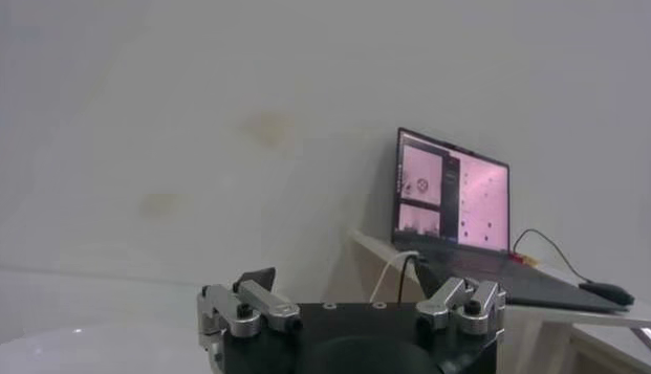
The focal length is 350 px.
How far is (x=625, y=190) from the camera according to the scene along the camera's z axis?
3.811ft

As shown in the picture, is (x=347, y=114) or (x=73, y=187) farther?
(x=347, y=114)

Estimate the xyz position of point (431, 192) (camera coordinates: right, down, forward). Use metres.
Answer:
(0.240, 0.012, 0.777)

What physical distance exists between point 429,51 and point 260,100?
41.8 centimetres

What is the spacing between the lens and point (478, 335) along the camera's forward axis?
5.71 inches

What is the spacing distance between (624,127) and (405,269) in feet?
3.492

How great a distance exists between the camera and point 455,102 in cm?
85.1

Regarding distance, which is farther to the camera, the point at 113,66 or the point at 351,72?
the point at 351,72

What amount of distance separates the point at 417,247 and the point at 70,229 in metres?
0.623

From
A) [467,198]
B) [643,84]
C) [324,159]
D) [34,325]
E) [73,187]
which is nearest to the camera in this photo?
[34,325]

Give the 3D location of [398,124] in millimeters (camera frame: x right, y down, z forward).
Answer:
(170, -145, 797)

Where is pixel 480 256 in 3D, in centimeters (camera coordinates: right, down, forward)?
(34.7, 15.4, 76.0)

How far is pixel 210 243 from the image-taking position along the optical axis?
26.08 inches

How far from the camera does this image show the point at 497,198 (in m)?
0.866

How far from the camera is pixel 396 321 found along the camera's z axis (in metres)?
0.154

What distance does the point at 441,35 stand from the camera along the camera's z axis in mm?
810

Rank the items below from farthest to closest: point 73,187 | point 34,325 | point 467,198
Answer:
point 467,198, point 73,187, point 34,325

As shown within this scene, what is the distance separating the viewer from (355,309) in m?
0.164

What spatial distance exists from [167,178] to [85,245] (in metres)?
0.171

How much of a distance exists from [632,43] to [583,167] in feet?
1.381

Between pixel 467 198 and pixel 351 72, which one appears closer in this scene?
pixel 351 72

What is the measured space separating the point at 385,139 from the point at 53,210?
637mm

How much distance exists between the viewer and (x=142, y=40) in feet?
1.927
